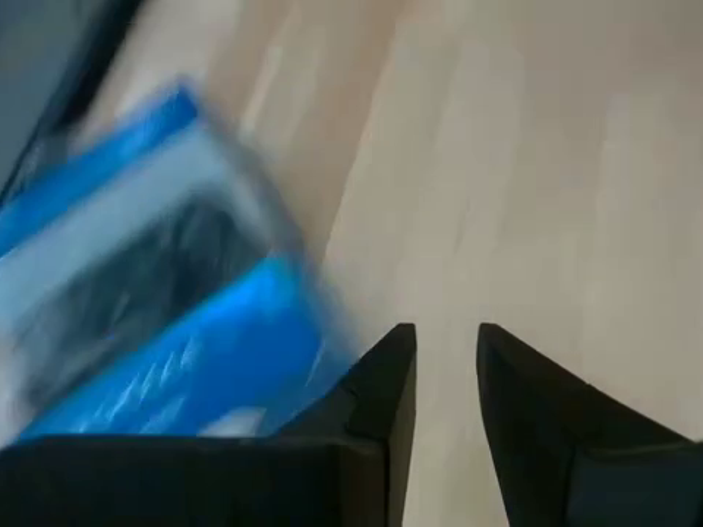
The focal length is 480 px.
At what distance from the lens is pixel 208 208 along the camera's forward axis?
0.28 m

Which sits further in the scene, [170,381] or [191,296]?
[191,296]

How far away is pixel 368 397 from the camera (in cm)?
7.1

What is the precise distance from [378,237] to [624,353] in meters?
0.14

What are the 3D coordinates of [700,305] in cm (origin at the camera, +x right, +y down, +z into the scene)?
(16.1, 1.9, 20.2)

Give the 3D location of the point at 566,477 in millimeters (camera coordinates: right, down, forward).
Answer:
(26, 26, 55)

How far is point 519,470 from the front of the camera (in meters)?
0.07

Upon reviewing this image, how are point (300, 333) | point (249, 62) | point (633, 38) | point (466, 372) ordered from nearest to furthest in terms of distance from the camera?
point (300, 333) < point (466, 372) < point (633, 38) < point (249, 62)

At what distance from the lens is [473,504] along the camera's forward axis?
21.0 cm

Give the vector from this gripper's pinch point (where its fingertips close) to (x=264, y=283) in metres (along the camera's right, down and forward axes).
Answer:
(-0.059, -0.011, 0.105)

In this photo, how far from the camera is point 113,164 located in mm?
275

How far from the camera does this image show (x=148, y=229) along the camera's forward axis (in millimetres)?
277

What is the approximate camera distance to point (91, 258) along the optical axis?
0.28 m

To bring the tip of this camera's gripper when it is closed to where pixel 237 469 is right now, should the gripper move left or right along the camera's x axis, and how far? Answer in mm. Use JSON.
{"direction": "left", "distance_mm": 30}

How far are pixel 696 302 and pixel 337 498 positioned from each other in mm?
232

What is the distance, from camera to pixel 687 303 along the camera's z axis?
20.4cm

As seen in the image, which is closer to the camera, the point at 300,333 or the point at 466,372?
the point at 300,333

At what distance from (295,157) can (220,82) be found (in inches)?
4.07

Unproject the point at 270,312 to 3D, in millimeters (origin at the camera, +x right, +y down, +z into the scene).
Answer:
(-34, 21, 209)

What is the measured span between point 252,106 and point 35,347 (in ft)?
0.66

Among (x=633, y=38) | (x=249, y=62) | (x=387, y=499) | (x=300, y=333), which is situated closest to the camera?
(x=387, y=499)

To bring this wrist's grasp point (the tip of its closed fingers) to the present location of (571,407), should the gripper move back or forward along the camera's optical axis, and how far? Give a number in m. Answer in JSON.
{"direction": "back", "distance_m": 0.043}

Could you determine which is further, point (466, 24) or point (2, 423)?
point (466, 24)

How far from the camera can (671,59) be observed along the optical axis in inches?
9.80

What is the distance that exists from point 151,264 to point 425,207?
154mm

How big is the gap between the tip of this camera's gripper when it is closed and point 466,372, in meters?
0.13

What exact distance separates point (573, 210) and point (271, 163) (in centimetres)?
19.2
